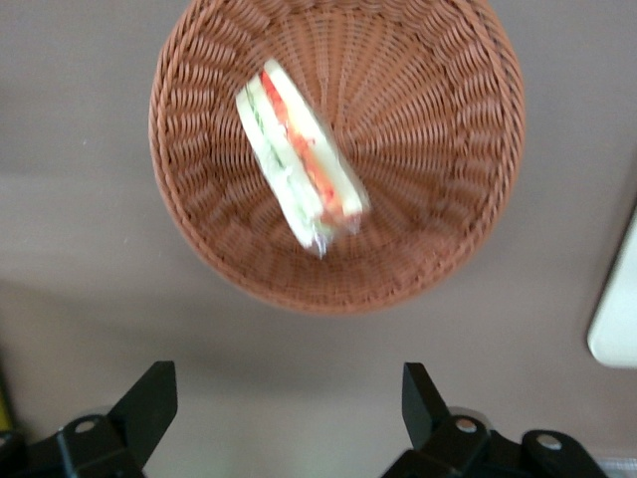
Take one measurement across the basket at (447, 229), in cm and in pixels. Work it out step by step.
True size ~ 29.1 cm
Edge pixels: (152, 156), (521, 156)
Size in the image = 521 - 152 = 369 px
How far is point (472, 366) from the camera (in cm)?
44.7
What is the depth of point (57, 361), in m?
0.452
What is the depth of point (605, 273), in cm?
39.9
